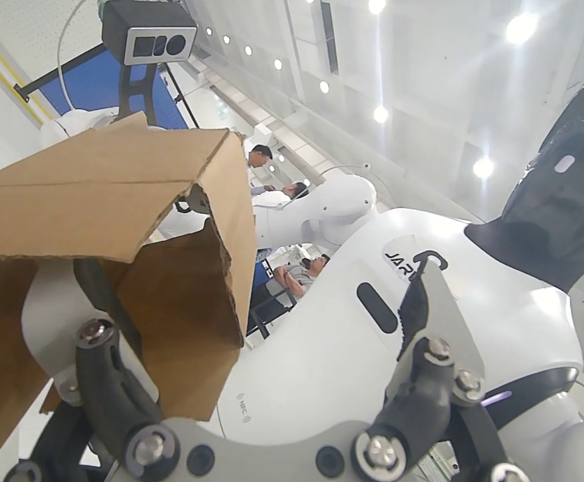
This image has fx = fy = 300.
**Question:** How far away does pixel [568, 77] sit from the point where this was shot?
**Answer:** About 3.28 m.

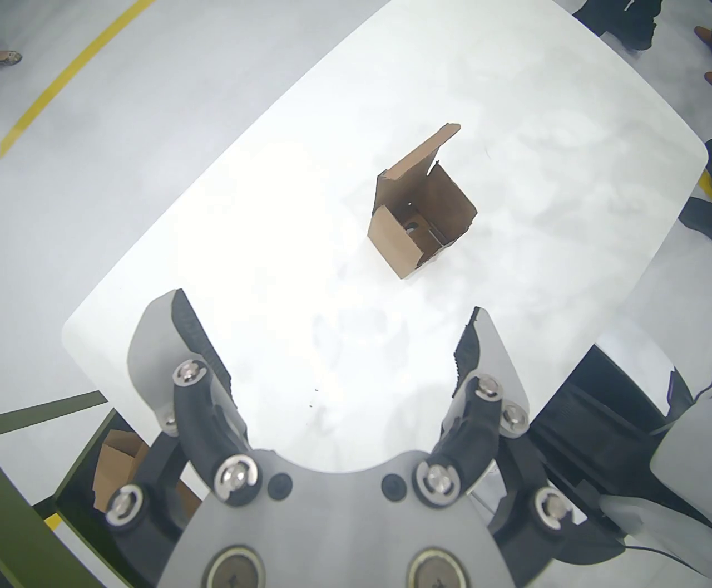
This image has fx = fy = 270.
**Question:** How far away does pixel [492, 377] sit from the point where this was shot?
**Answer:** About 0.08 m.

